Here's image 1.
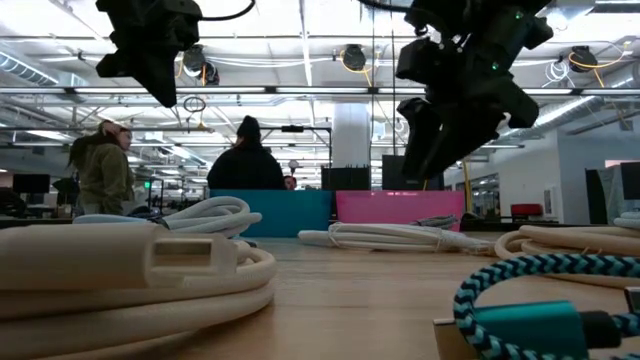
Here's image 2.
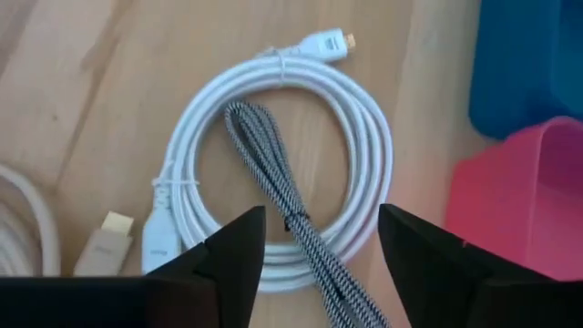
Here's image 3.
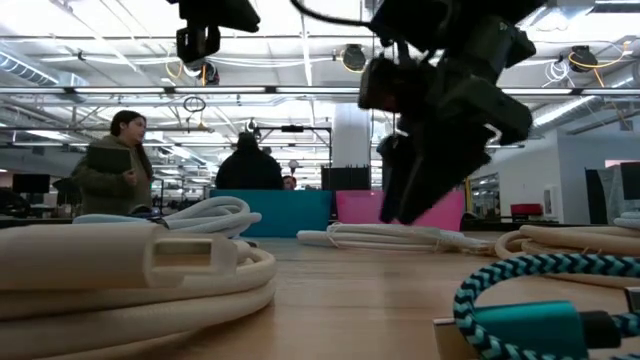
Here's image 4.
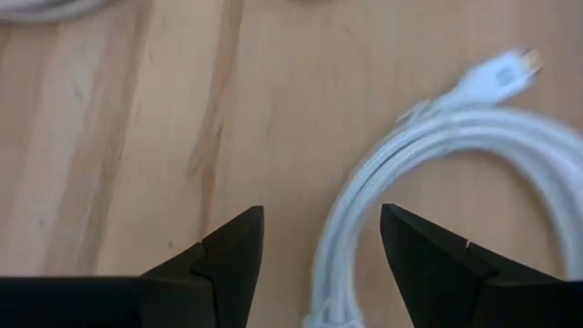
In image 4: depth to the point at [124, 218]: 0.138 meters
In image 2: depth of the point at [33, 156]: 0.161 meters
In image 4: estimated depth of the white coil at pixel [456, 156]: 0.139 meters
